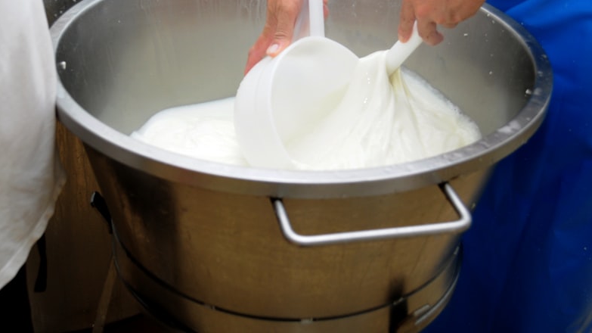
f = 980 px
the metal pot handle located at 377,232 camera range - 4 ft
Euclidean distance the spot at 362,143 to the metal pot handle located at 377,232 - 1 ft
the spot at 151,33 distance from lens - 6 ft
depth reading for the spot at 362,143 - 5 ft
